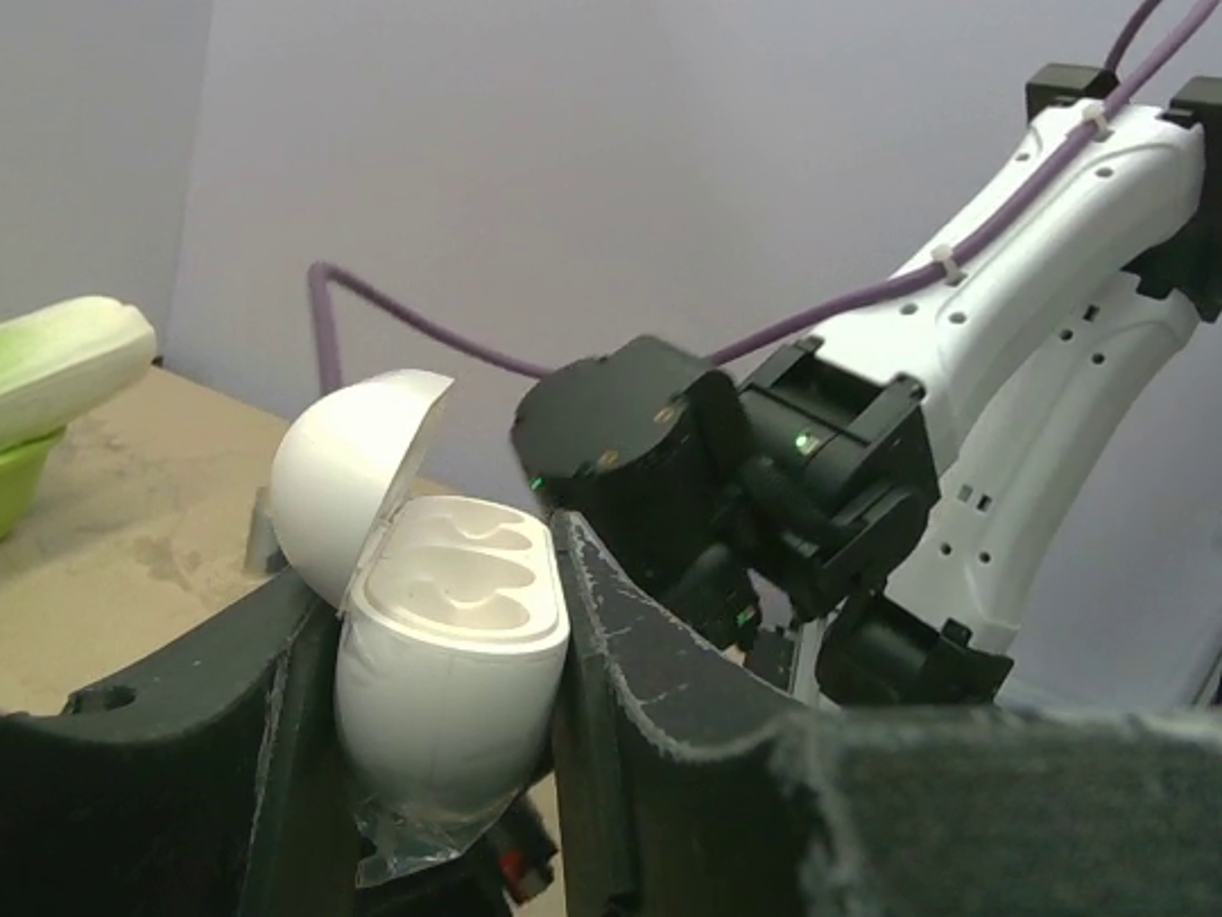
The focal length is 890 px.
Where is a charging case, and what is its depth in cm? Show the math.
Position in the image: (442, 585)
Opposite edges: (364, 383), (500, 810)
Size in pixels = sqrt((500 - 364)^2 + (810 - 383)^2) = 448 px
Actual size ≈ 4.9 cm
Distance from the camera = focal length * actual size / size in pixels = 890 * 4.9 / 448 = 9.7 cm
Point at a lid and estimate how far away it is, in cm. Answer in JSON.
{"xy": [347, 465], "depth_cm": 9.5}
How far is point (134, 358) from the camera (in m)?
0.582
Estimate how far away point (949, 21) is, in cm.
65.9
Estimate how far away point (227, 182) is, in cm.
93.7
